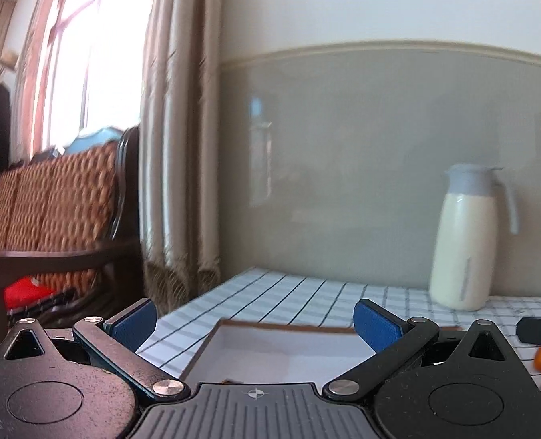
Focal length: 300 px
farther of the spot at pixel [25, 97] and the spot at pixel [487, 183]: spot at pixel [25, 97]
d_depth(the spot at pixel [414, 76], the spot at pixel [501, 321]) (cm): 16.6
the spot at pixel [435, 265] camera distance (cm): 52.5
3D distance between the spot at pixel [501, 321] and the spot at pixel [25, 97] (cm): 236.0
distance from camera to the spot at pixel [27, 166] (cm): 118.3
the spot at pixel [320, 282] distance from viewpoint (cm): 66.6
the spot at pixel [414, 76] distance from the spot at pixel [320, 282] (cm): 52.8
